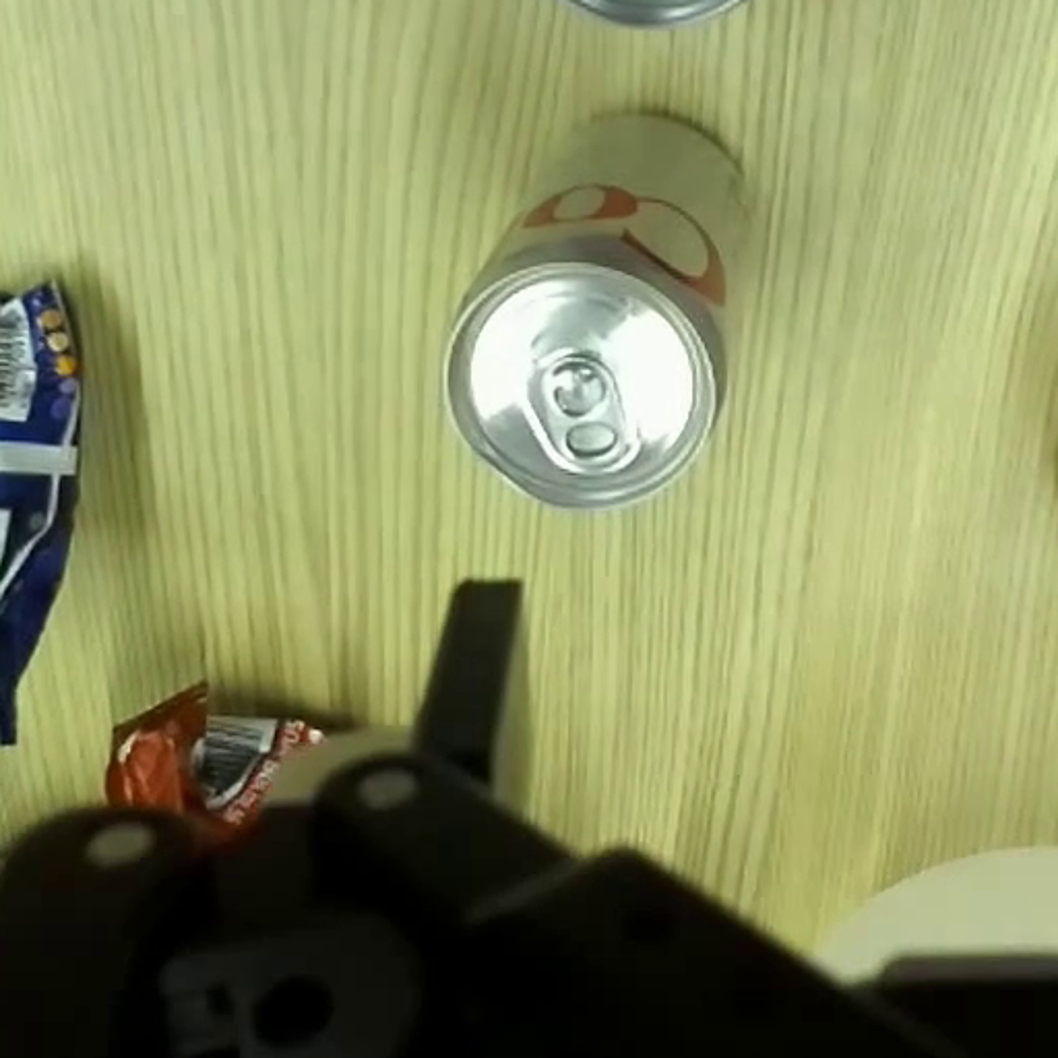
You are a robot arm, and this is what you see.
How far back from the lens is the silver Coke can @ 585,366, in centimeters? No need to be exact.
29 centimeters
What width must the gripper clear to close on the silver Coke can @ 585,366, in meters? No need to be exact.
0.05 meters
